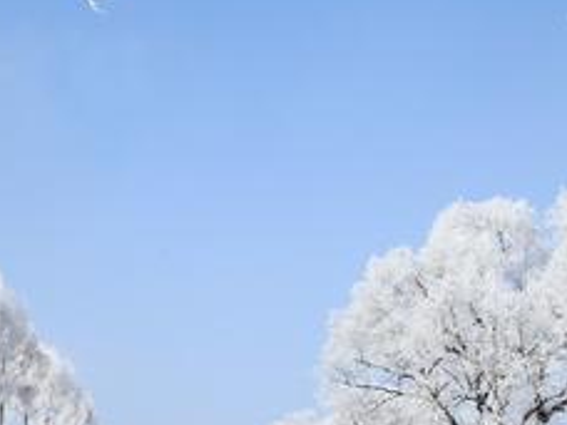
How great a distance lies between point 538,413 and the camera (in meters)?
25.2

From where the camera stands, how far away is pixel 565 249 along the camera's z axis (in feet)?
92.3

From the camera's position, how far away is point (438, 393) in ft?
90.0

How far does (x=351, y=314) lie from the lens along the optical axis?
3664 centimetres

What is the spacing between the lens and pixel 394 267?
36.9 metres

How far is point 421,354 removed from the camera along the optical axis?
1082 inches

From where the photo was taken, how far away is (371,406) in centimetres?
3385

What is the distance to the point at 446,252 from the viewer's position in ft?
114
